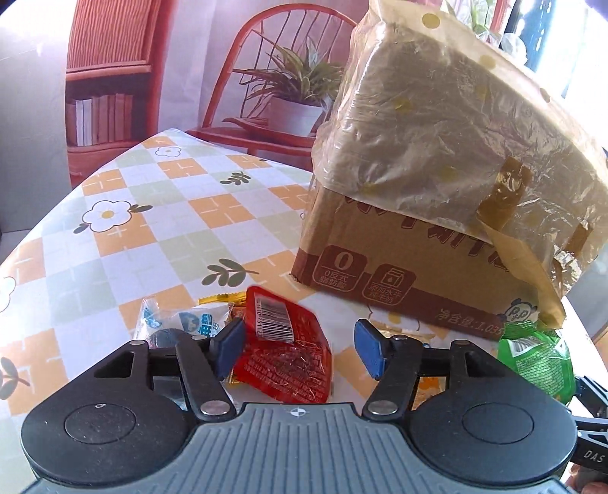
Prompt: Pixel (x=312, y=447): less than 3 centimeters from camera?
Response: No

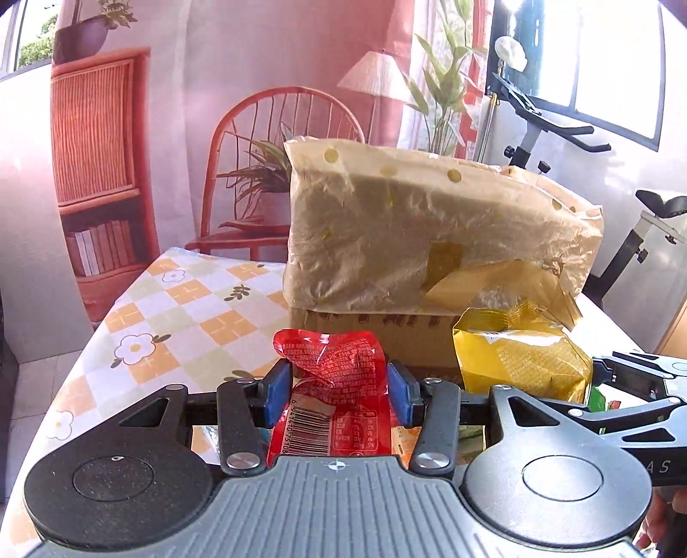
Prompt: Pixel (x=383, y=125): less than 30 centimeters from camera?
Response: No

